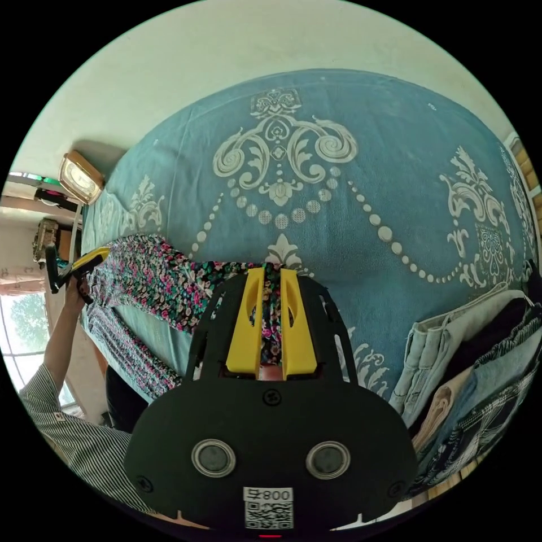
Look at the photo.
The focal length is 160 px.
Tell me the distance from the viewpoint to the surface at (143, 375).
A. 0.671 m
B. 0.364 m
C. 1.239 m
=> B
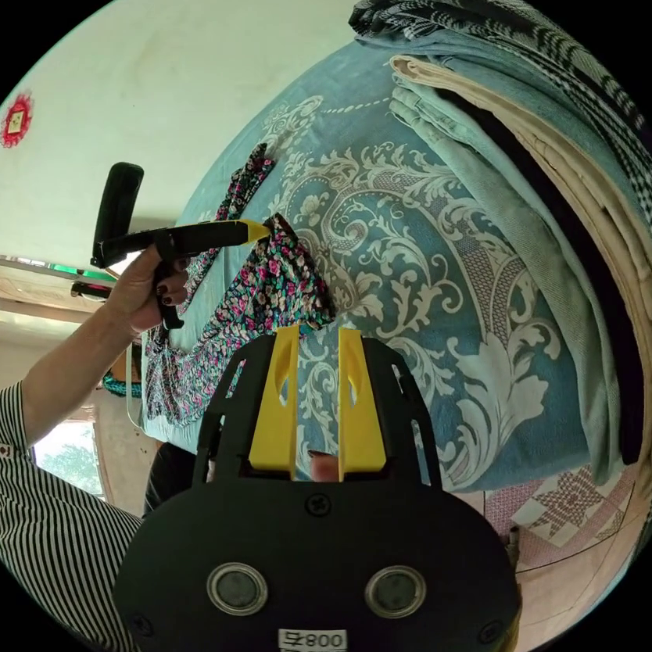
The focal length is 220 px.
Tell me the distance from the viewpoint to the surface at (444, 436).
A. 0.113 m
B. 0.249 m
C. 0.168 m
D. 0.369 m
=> C
